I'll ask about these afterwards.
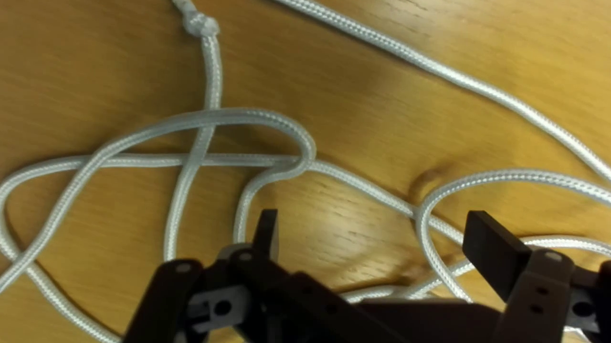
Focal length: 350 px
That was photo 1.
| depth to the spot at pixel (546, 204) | 18.0 centimeters. |
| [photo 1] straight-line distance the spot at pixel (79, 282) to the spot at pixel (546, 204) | 25.0 centimeters. |
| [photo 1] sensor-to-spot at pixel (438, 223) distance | 18.0 centimeters. |
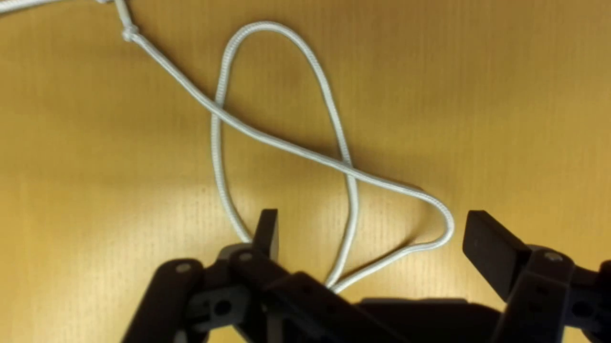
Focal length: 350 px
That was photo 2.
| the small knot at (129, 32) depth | 23.5 centimeters. |
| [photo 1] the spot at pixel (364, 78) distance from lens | 15.7 centimeters. |
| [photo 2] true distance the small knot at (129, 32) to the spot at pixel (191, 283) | 20.3 centimeters. |
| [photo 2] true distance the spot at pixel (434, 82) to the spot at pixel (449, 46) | 2.8 centimeters. |
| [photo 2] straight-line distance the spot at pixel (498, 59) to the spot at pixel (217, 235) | 24.7 centimeters. |
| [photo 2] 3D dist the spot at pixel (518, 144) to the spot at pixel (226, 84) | 22.5 centimeters. |
